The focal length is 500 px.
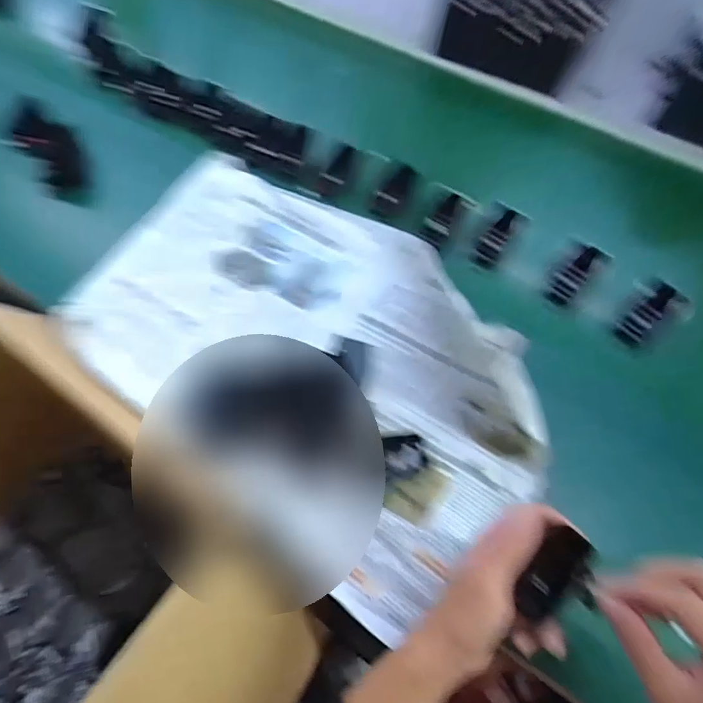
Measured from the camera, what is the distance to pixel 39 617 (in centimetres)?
59.3

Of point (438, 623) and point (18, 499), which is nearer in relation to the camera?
point (438, 623)

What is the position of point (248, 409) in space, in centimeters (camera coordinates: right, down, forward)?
(-10.1, 5.7, 48.0)

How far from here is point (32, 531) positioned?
65.6cm

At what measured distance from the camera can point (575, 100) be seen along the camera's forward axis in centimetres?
99.9

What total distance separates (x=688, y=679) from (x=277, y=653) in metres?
0.298

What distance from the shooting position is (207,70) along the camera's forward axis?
1.495 metres

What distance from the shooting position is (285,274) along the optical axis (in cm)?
60.6

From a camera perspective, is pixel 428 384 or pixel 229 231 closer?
pixel 428 384

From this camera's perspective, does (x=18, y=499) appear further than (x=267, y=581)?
Yes

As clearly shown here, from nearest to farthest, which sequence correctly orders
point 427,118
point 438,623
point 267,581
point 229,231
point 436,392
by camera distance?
point 438,623 < point 267,581 < point 436,392 < point 229,231 < point 427,118

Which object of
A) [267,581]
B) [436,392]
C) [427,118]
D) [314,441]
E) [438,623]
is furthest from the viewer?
[427,118]

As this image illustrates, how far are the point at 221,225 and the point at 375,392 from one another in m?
0.295

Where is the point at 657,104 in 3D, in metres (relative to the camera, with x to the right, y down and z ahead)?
(0.484, -0.391, 0.844)

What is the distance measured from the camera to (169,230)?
2.023 ft

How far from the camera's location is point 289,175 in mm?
658

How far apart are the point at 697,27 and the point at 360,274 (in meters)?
0.666

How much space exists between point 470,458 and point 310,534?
0.172m

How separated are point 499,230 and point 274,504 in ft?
1.419

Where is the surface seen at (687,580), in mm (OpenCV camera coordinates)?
(208, 143, 315)

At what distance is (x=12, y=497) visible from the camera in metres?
0.686

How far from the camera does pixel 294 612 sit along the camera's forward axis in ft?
1.408

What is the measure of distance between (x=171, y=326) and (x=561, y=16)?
0.687 m
